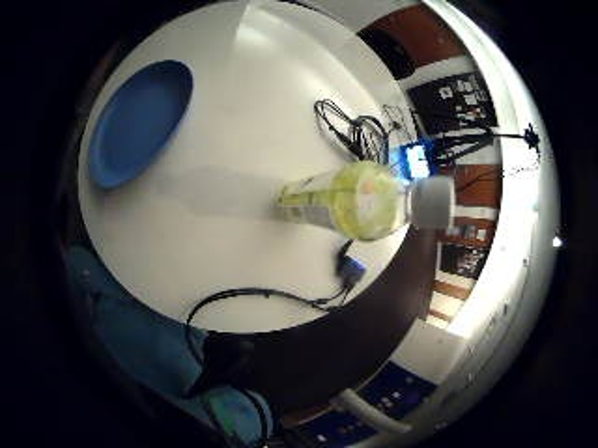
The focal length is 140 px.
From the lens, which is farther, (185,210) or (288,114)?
(288,114)

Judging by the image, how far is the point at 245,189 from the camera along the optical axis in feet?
0.66

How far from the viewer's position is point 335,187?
0.11 m

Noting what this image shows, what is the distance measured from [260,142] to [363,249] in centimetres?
34.0

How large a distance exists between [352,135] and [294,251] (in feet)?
0.96

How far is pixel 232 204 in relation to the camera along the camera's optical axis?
0.19 meters

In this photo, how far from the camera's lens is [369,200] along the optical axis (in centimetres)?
8.7

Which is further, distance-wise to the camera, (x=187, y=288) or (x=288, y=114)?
(x=288, y=114)

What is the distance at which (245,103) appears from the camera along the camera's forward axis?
18.3 cm

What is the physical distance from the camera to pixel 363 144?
0.31 metres

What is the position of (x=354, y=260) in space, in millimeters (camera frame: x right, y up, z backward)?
(119, -105, -312)

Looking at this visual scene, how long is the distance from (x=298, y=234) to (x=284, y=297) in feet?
0.42

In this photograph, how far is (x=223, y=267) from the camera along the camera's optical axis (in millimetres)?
191

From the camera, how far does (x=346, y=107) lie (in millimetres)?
288

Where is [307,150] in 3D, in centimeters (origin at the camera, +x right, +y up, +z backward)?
(0.7, 12.3, -24.9)

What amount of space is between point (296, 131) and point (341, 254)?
0.881 ft

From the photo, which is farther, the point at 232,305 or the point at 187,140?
the point at 232,305

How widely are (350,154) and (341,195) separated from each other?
9.86 inches

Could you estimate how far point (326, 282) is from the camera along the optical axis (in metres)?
0.29

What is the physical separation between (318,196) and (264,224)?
0.411 feet

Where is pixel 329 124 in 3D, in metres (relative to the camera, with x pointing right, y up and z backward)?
(0.052, 0.182, -0.246)
